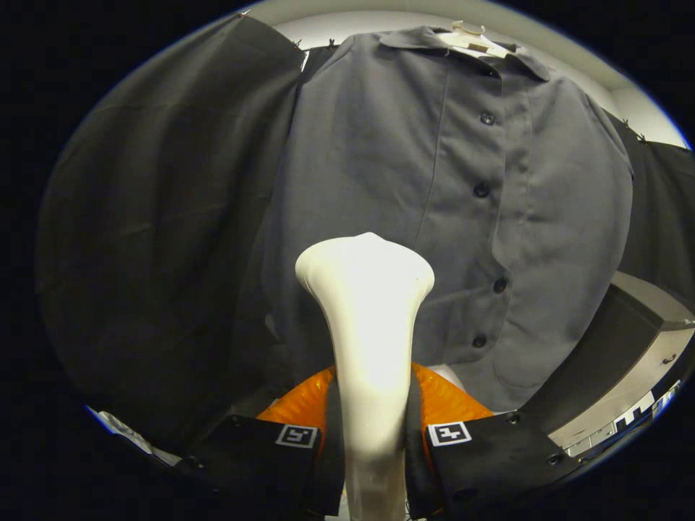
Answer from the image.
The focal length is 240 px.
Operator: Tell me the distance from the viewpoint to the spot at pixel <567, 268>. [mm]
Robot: 186
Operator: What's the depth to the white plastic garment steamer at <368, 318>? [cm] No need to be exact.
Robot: 12
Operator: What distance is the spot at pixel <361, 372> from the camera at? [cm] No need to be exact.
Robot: 10
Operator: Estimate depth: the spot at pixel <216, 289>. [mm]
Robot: 742
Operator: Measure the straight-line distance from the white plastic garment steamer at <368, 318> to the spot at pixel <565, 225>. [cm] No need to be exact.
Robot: 25
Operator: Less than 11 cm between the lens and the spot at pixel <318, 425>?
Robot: Yes.
